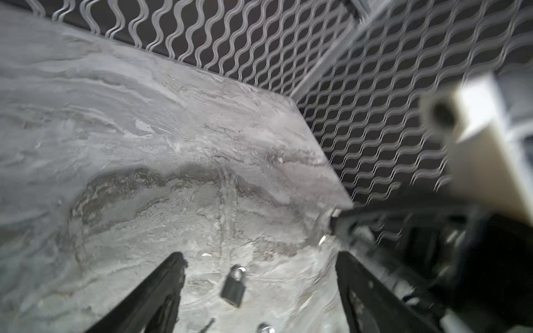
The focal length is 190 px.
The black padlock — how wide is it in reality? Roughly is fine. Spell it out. Three centimetres
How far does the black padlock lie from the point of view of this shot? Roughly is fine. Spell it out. Twenty-nine centimetres
